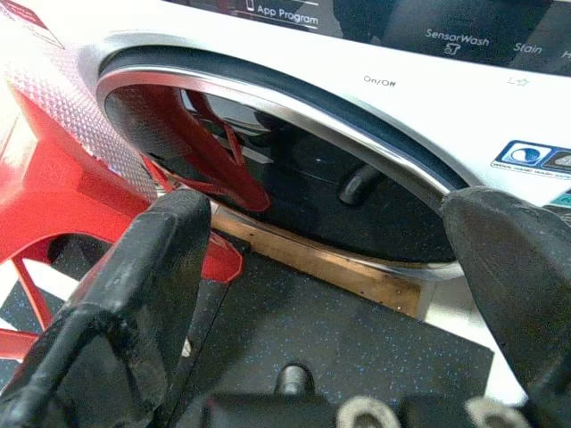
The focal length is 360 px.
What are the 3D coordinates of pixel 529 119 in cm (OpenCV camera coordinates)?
(12.0, -4.5, 17.6)

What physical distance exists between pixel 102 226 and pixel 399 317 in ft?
1.695

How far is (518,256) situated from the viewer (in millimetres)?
71

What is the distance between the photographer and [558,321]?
0.204 ft

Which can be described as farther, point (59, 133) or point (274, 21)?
point (59, 133)

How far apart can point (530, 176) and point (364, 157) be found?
0.101 meters

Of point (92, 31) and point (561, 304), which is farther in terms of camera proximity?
point (92, 31)

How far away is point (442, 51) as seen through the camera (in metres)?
0.160

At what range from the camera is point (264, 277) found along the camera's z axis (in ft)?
2.334

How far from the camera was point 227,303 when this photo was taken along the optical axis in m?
0.703

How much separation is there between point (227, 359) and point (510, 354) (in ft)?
2.172

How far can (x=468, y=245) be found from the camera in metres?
0.091

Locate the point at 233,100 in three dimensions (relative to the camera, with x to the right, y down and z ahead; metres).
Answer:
(-0.037, -0.075, 0.247)

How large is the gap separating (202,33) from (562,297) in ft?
0.737

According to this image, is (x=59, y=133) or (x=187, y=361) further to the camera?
(x=187, y=361)

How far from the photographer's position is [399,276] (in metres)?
0.713

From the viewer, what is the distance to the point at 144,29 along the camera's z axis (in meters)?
0.243

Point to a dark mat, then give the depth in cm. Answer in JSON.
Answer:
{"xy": [358, 356], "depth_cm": 64.1}
